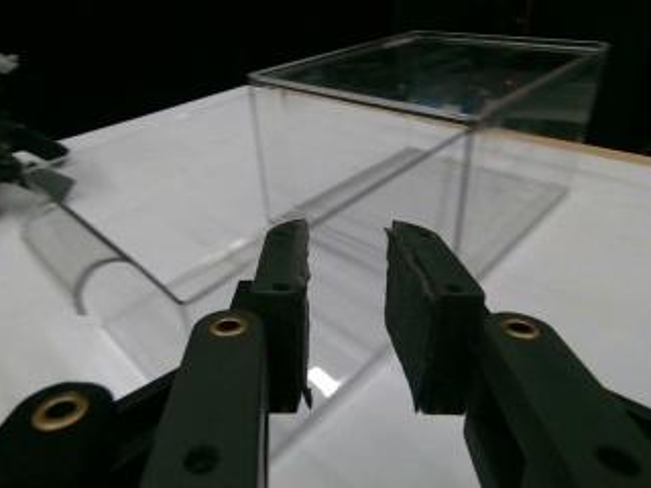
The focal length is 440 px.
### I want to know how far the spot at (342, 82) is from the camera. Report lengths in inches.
Roughly 12.5 inches.

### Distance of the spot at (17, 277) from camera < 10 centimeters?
no

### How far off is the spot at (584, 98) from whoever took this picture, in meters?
That's 0.301 meters.

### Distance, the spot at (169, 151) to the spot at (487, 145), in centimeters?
Around 37.6 centimeters, point to point.

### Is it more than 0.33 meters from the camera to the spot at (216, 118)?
yes

